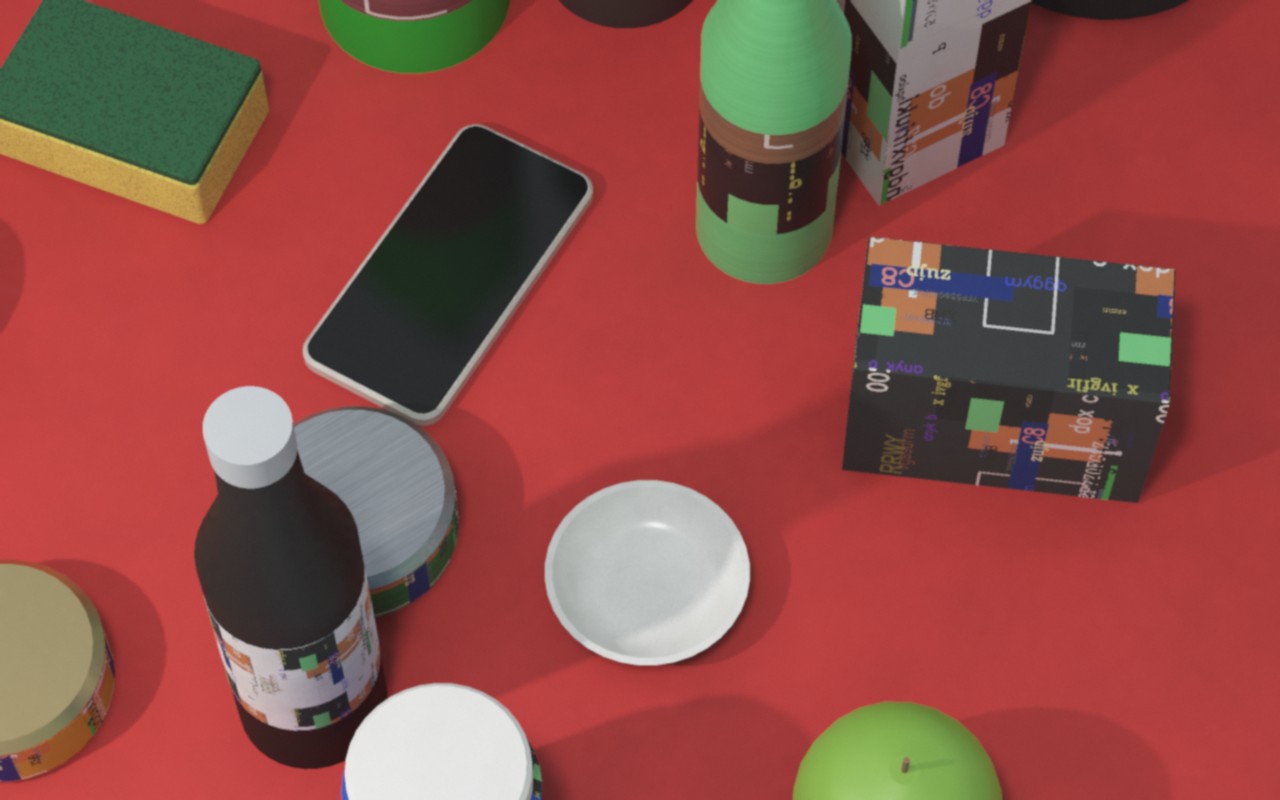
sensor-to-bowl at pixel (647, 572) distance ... 123.8 centimeters
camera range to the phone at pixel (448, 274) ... 130.2 centimeters
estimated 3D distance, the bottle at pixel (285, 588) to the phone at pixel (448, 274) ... 26.6 centimeters
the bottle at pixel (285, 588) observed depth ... 106.9 centimeters
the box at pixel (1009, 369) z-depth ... 118.8 centimeters
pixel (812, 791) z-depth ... 113.3 centimeters
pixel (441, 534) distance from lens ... 121.5 centimeters
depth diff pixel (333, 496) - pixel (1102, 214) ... -23.6 centimeters
